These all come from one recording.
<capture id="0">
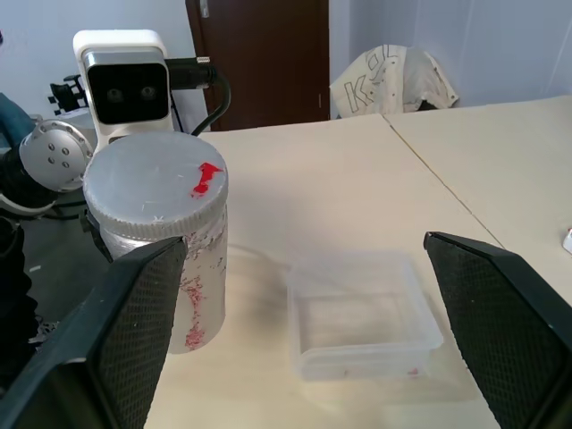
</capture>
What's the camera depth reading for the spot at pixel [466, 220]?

The depth of the spot at pixel [466, 220] is 42.0 cm.

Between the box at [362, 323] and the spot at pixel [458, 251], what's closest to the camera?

Of the box at [362, 323] and the spot at pixel [458, 251], the camera is closer to the spot at pixel [458, 251].

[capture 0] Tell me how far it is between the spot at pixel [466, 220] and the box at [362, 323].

As the crow flies, the spot at pixel [466, 220] to the box at [362, 323] is 20.8 cm.

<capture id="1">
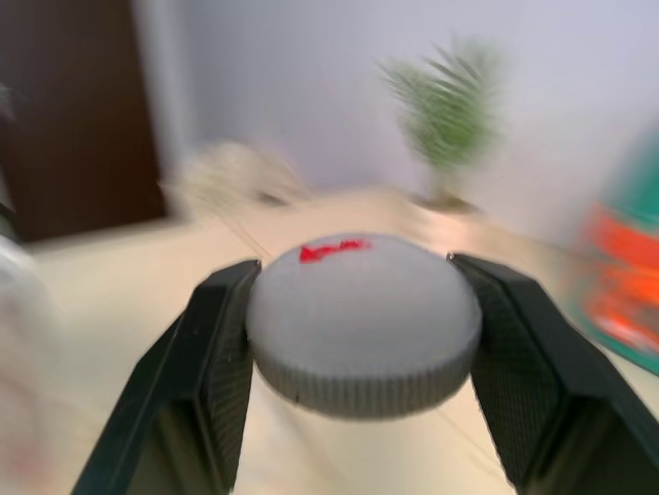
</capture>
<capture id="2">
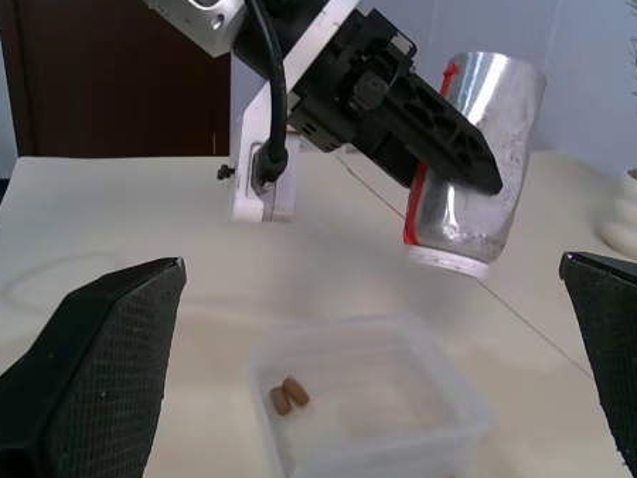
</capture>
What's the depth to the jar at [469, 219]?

The estimated depth of the jar at [469, 219] from the camera is 25.9 cm.

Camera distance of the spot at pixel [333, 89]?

The spot at pixel [333, 89] appears at a camera distance of 23.8 cm.

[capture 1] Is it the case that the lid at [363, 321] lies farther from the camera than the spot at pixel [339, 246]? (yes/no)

no

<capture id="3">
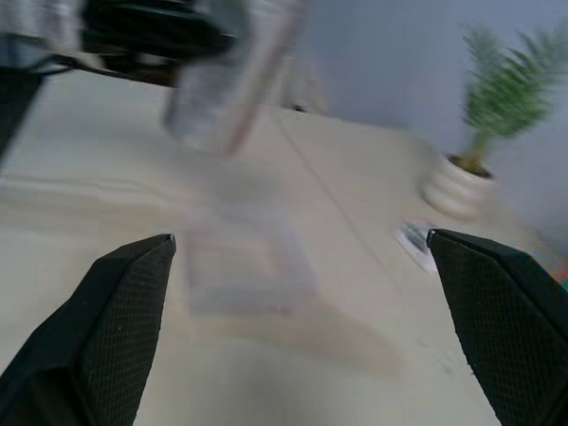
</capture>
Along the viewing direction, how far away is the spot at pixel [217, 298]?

By my estimate, the spot at pixel [217, 298] is 32.0 cm from the camera.

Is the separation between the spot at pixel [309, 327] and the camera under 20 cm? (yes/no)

no

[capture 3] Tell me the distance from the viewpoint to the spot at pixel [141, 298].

The spot at pixel [141, 298] has a depth from the camera of 7.7 cm.

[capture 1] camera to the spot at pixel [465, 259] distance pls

Measured from the camera, the spot at pixel [465, 259] is 8.9 cm away.

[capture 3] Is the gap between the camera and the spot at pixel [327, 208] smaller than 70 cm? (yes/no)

yes

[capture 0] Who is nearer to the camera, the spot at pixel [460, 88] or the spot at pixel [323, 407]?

Looking at the spot at pixel [460, 88] and the spot at pixel [323, 407], what sits nearer the lens is the spot at pixel [323, 407].

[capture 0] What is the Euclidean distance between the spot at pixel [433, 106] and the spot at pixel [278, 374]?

The spot at pixel [433, 106] and the spot at pixel [278, 374] sit about 107.9 cm from each other.

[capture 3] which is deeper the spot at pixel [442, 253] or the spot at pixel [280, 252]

Comparing the spot at pixel [442, 253] with the spot at pixel [280, 252], the object at greater depth is the spot at pixel [280, 252].

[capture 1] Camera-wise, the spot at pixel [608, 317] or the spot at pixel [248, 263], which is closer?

Depth-wise, of the spot at pixel [608, 317] and the spot at pixel [248, 263], the nearer is the spot at pixel [248, 263].

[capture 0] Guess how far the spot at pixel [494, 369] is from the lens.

The scene depth at the spot at pixel [494, 369] is 7.1 cm.

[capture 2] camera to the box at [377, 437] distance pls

By my estimate, the box at [377, 437] is 30.3 cm from the camera.

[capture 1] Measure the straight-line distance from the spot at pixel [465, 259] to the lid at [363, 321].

Measured point to point, the spot at pixel [465, 259] and the lid at [363, 321] are 2.9 cm apart.

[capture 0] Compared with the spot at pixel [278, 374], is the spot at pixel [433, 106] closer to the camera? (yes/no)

no

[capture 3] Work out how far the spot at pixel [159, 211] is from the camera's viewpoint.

The distance between the lens and the spot at pixel [159, 211] is 39.5 cm.

